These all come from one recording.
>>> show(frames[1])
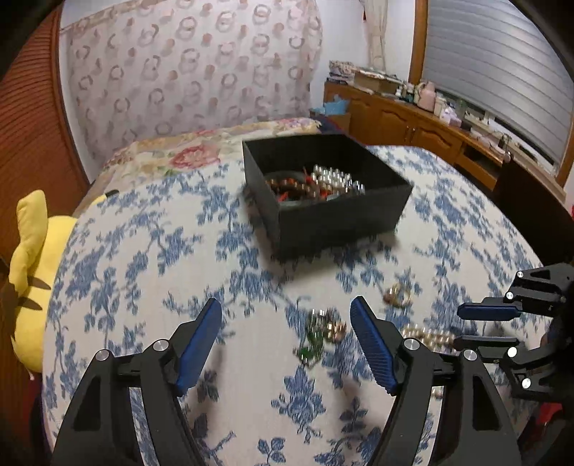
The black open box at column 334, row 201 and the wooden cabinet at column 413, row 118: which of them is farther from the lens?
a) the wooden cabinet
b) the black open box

a

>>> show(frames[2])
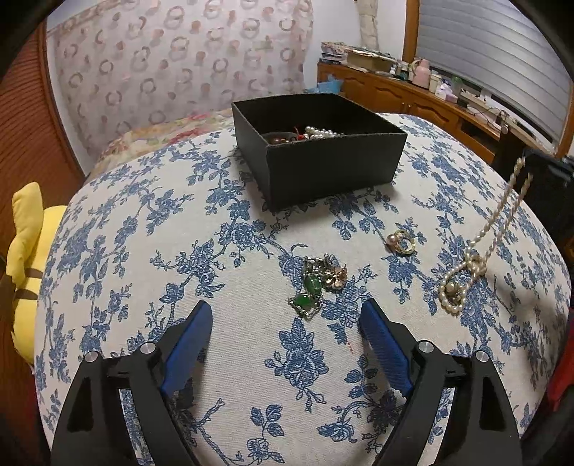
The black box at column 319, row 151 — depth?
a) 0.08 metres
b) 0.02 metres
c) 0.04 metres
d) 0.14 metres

d

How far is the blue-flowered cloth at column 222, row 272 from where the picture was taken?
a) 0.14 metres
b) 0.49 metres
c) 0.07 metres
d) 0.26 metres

a

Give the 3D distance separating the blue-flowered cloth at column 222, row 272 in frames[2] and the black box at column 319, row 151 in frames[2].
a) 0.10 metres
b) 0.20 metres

a

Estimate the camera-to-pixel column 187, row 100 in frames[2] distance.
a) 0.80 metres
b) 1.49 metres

b

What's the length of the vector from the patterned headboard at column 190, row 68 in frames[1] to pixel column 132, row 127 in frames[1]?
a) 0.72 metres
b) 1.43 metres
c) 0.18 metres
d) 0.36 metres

a

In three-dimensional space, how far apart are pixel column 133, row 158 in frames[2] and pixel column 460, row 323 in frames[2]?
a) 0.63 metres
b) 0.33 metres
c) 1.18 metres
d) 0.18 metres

c

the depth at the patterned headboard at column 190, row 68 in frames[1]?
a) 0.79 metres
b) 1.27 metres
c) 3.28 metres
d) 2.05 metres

b

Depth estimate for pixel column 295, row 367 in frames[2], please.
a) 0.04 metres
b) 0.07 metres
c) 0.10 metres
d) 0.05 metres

c

